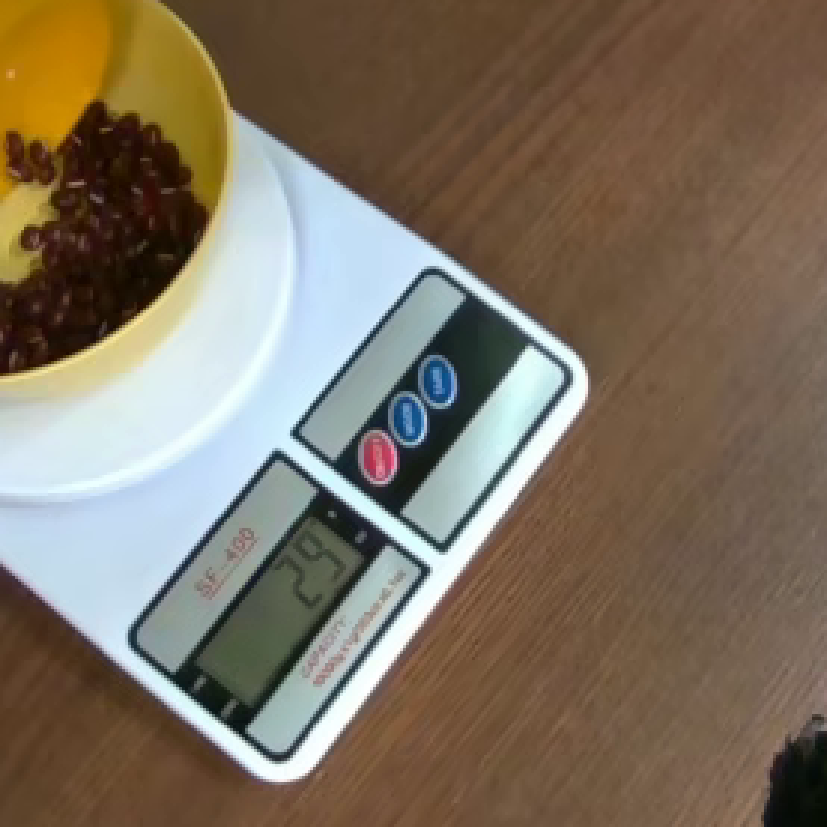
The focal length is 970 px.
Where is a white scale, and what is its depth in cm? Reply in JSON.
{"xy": [246, 506], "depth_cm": 27.5}
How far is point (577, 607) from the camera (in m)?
0.286
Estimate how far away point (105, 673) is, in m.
0.286
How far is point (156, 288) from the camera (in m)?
0.268
